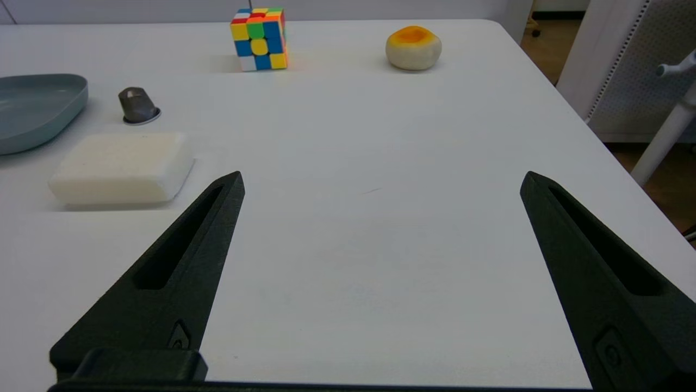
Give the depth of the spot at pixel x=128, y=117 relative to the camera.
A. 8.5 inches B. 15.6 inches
B.
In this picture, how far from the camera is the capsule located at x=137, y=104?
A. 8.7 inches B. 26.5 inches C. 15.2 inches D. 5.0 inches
C.
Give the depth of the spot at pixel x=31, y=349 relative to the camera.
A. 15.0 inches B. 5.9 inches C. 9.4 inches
C.
